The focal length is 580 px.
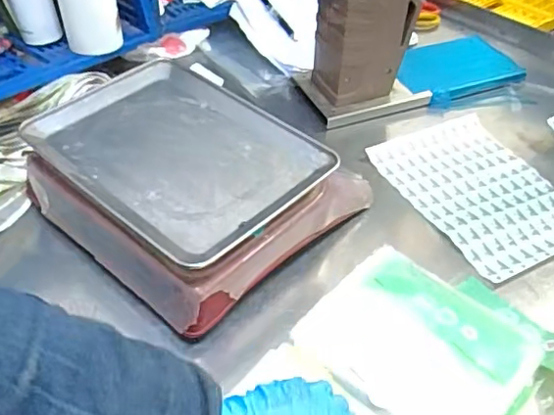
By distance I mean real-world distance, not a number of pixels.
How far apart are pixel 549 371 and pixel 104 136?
1.841 feet

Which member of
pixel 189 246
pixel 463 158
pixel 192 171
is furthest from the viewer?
pixel 463 158

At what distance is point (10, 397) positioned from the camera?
1.172 feet

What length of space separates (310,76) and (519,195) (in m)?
0.383

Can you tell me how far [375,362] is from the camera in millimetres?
588

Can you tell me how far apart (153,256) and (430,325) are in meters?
0.309

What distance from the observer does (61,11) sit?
898 millimetres

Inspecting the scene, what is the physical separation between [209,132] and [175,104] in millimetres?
73

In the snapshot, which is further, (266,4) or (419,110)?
(266,4)

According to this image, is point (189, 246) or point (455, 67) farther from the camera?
point (455, 67)

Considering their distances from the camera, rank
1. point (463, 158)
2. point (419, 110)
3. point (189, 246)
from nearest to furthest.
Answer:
point (189, 246) → point (463, 158) → point (419, 110)

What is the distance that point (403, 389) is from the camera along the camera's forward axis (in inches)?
22.51

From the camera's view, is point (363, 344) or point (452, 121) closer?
point (363, 344)

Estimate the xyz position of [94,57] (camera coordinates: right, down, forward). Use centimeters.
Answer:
(-29.0, -23.9, 91.4)

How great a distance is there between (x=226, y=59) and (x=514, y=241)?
57.1 centimetres

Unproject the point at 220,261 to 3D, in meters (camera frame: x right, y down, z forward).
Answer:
(-0.058, 0.055, 0.583)

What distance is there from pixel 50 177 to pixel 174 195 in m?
0.163

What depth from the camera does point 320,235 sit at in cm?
71.2

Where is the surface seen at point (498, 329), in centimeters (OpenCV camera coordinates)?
(24.5, 13.5, 63.6)

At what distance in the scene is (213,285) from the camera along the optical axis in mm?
579

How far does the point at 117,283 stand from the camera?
65.5 centimetres

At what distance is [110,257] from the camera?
0.653 m

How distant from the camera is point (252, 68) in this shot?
39.12 inches
